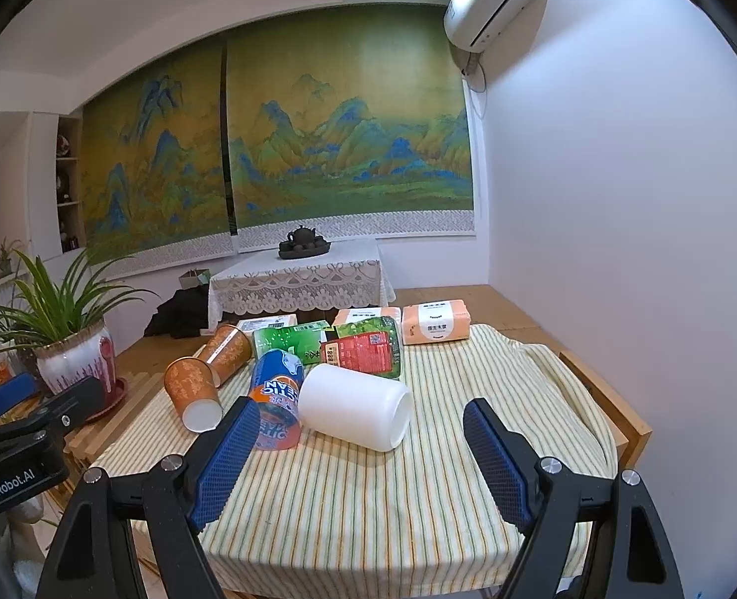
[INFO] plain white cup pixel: [357, 404]
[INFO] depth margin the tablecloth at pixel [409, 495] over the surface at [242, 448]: 13 centimeters
